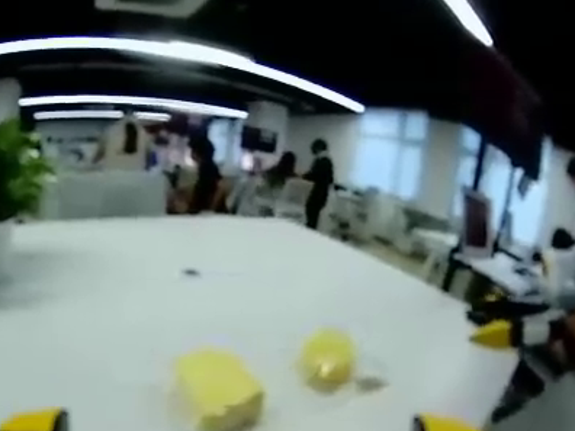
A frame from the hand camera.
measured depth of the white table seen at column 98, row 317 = 382 millimetres
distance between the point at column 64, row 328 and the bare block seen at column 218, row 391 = 266 millimetres
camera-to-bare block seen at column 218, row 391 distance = 249 millimetres
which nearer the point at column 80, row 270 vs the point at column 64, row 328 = the point at column 64, row 328
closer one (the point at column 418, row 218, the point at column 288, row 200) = the point at column 288, row 200
